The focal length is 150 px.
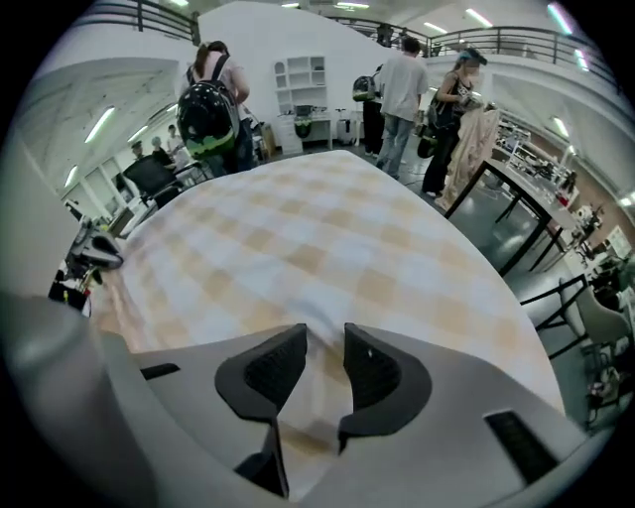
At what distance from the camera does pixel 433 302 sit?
4.31 inches

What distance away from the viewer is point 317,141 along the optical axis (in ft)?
9.624

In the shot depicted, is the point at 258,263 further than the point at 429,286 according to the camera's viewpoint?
Yes

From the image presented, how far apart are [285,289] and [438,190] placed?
6.808 ft

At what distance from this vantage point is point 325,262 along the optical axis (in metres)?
0.130

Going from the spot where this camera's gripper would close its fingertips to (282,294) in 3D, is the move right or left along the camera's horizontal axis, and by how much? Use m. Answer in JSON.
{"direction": "left", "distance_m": 0.029}

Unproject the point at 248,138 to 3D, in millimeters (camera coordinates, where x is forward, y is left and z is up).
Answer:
(824, 535, 797)

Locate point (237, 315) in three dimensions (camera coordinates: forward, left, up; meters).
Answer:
(0.112, 0.075, -0.053)

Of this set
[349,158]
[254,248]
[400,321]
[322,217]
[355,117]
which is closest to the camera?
[400,321]

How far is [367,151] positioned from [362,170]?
8.783 feet

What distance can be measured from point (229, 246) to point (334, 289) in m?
0.154

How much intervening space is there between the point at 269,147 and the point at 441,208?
3126mm

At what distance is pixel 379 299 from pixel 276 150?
3654mm

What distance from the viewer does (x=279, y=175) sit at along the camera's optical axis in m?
0.286

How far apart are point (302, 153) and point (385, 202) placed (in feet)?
10.077

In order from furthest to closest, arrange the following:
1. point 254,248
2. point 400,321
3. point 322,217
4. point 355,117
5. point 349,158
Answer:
point 355,117, point 349,158, point 322,217, point 254,248, point 400,321

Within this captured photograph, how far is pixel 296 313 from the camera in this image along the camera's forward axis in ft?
0.368

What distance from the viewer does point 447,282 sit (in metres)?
0.116

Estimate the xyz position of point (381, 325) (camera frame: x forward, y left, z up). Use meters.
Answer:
(0.105, -0.043, -0.057)

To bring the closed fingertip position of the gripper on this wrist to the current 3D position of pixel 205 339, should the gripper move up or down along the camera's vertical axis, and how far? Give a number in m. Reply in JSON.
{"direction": "down", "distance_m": 0.025}

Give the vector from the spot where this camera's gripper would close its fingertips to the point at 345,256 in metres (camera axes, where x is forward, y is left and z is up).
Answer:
(0.026, -0.025, 0.050)

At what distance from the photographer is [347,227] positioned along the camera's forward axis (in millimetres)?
171

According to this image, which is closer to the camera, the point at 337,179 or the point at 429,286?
the point at 429,286

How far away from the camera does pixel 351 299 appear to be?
11.5cm

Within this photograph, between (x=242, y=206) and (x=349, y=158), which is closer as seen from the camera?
(x=242, y=206)

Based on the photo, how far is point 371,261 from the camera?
0.129 m

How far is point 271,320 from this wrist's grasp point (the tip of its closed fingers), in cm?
3.6
